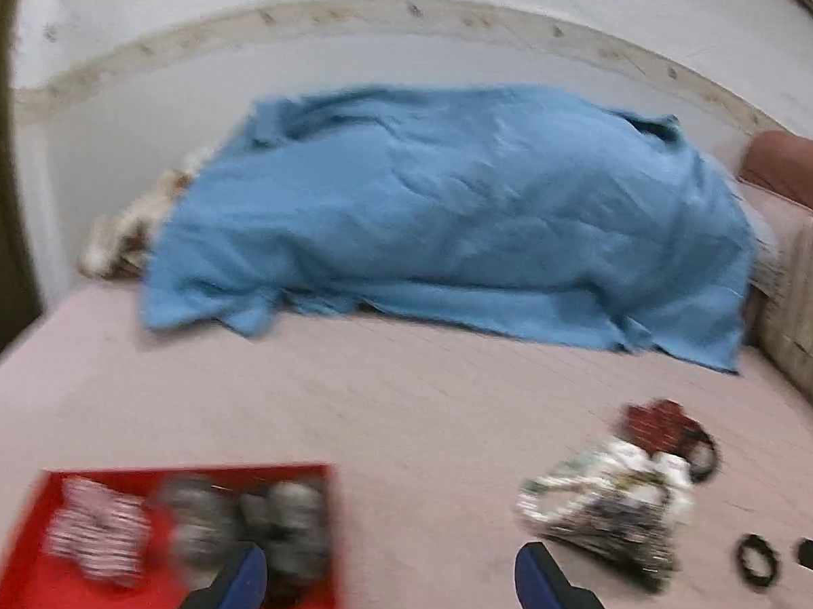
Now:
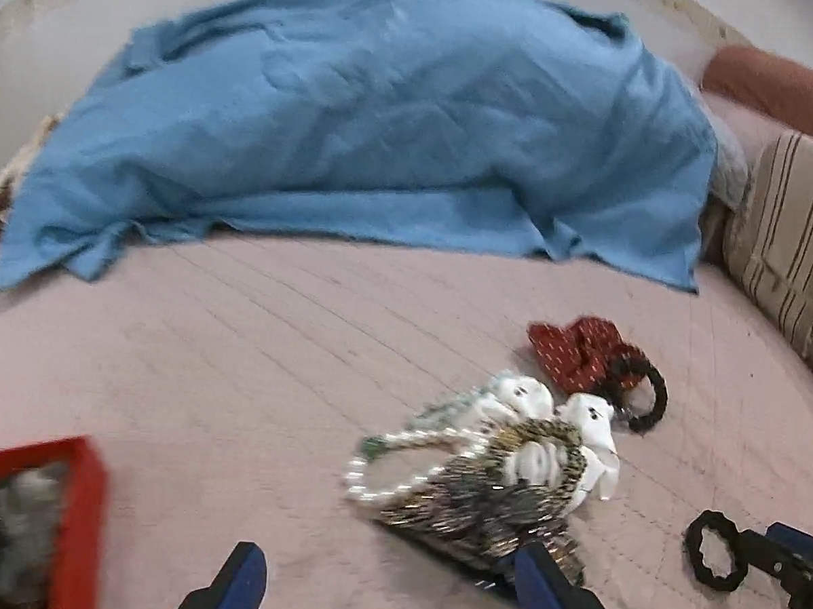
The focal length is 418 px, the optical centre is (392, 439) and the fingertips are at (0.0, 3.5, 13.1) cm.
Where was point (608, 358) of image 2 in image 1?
[679, 430]
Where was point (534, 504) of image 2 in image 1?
[650, 515]
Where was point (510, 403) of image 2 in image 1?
[618, 459]
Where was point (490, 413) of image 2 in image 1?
[606, 465]
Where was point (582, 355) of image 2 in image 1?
[661, 428]
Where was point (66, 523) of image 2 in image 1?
[330, 528]
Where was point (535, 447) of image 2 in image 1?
[638, 487]
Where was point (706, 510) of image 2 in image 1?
[748, 534]
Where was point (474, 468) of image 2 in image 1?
[611, 495]
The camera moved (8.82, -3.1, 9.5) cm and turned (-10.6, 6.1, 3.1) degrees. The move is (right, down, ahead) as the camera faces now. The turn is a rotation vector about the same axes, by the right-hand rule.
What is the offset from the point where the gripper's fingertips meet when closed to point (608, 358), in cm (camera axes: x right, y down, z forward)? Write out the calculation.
Match in image 1: (679, 430)
Lens distortion: too large to triangulate
Depth by eye ≈ 26.9 cm
Right of the camera ≈ 15.6 cm
Down from the camera ≈ -5.8 cm
Offset = (right, down, depth) - fingertips = (15.6, -5.8, 26.9) - (0.0, 3.5, 13.1) = (15.6, -9.3, 13.8) cm
Between the fingers? no
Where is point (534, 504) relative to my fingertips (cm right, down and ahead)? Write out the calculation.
Match in image 1: (650, 515)
Lens distortion: too large to triangulate
Depth by eye ≈ 17.1 cm
Right of the camera ≈ 6.1 cm
Down from the camera ≈ 2.8 cm
Offset = (right, down, depth) - fingertips = (6.1, 2.8, 17.1) - (0.0, 3.5, 13.1) = (6.1, -0.7, 4.0) cm
Between the fingers? no
